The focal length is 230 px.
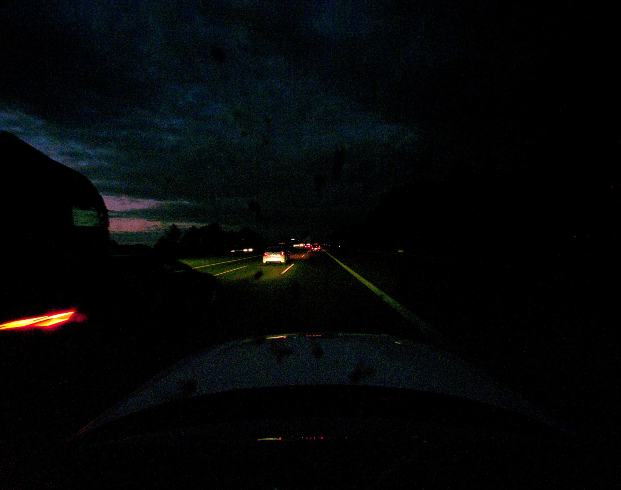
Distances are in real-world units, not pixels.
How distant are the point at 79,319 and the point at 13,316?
0.46m

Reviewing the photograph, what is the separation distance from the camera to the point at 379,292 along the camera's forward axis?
733cm

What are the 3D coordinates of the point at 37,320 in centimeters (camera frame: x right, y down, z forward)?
(-245, 67, 205)

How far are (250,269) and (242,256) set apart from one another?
1544 cm

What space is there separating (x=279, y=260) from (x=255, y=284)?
7.11 m

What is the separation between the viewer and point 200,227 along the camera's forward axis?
67352mm

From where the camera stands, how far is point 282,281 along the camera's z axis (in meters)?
9.77

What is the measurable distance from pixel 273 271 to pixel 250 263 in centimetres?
820

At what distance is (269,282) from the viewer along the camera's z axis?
31.7 ft

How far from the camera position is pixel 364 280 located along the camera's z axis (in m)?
9.75

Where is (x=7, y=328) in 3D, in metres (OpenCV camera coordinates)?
(-2.41, 0.66, 1.82)

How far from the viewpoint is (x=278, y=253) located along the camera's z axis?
16.5 meters

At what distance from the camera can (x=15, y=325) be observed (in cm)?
191

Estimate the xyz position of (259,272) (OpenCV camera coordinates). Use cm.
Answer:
(-318, 166, 1330)

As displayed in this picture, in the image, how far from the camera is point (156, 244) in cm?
4987

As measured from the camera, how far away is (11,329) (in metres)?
1.85
